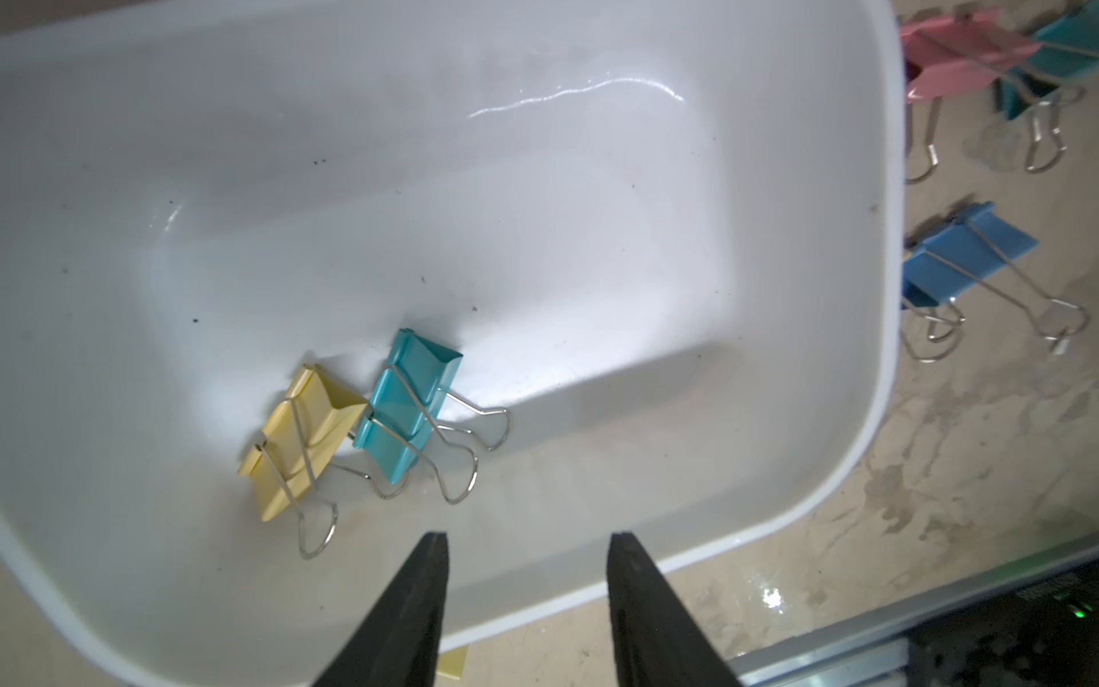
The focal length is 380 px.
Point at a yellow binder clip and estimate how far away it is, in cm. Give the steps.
Position in the image: (307, 427)
Opposite edges: (278, 514), (353, 391)
Span in pixels = √((353 - 278)² + (514 - 391)²) = 144 px
True span ≈ 5.3 cm
Distance from the camera = focal length × true span / span in pixels = 380 × 5.3 / 144 = 14.0 cm
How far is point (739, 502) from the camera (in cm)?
13.2
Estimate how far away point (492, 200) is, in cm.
14.3
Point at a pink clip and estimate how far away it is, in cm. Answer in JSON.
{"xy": [944, 72], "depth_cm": 15.2}
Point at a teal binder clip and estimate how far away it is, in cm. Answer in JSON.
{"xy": [398, 423], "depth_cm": 14.9}
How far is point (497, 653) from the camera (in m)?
0.204
